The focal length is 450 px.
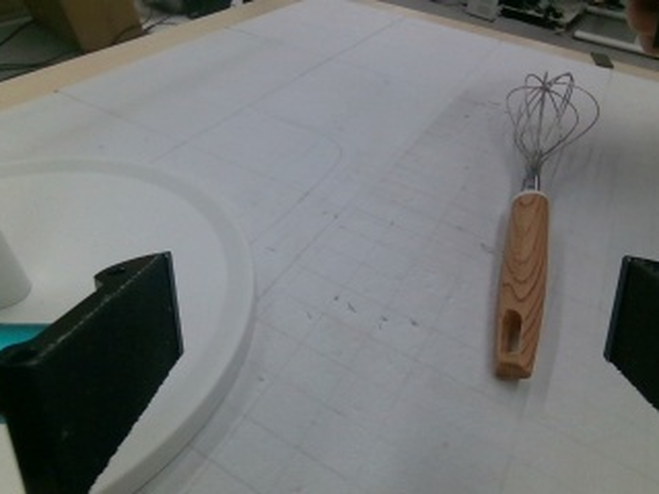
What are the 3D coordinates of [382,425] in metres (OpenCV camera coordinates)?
(0.021, 0.070, 0.174)

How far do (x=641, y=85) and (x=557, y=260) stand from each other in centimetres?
35.5

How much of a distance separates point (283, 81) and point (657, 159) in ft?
1.056

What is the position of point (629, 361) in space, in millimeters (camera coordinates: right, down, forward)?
(61, 23, 87)

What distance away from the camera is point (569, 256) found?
0.255 meters

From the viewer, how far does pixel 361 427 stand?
17.3cm

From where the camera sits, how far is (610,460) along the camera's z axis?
0.168 meters

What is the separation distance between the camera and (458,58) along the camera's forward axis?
478 mm

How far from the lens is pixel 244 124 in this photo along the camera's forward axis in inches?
13.34

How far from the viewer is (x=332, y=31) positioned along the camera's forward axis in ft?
1.676

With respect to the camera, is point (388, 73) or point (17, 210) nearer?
point (17, 210)

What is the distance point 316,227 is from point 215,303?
8.1 centimetres

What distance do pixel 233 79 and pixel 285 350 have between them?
28.5 cm

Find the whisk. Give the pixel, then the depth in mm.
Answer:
(524, 278), 211 mm

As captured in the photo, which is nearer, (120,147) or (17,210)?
(17,210)

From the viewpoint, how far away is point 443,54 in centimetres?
48.5

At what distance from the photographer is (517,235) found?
234 millimetres

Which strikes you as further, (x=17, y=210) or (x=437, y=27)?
(x=437, y=27)
